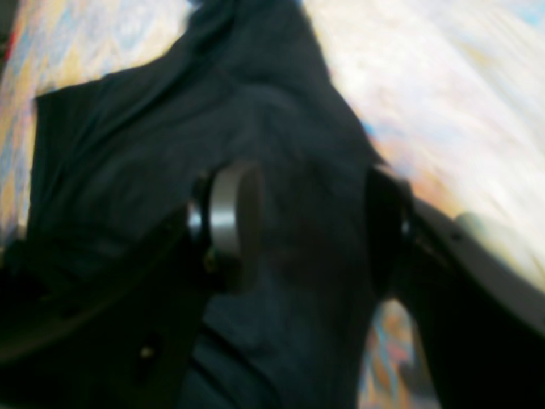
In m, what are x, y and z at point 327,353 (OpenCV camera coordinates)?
(0.034, 0.090, 0.186)

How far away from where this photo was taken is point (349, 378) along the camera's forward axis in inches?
7.21

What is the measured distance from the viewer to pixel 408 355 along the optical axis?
17.8 centimetres

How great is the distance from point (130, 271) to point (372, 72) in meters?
0.20

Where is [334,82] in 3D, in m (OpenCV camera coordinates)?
(0.046, -0.089, 0.223)

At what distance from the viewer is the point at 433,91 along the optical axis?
7.26 inches

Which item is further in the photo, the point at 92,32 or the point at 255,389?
the point at 92,32

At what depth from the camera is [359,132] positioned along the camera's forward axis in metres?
0.20

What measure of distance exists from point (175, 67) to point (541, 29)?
0.29 meters

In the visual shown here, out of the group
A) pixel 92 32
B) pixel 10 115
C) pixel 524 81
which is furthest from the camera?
pixel 10 115

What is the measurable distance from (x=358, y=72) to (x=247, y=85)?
0.09 meters

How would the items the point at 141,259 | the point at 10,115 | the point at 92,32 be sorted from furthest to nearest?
1. the point at 10,115
2. the point at 92,32
3. the point at 141,259

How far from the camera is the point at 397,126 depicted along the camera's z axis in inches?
7.76

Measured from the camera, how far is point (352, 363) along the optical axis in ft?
0.59

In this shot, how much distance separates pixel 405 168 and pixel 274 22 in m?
0.17

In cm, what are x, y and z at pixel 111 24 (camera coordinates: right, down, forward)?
(-22.3, -25.2, 46.3)

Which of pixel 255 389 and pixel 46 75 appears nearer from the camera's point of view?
pixel 255 389

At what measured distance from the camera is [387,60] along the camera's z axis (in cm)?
20.6

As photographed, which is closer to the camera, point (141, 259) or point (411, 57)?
point (141, 259)

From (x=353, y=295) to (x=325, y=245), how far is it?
0.113 ft

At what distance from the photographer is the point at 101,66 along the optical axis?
466 millimetres

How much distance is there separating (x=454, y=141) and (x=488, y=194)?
37mm

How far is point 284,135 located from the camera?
0.727 feet
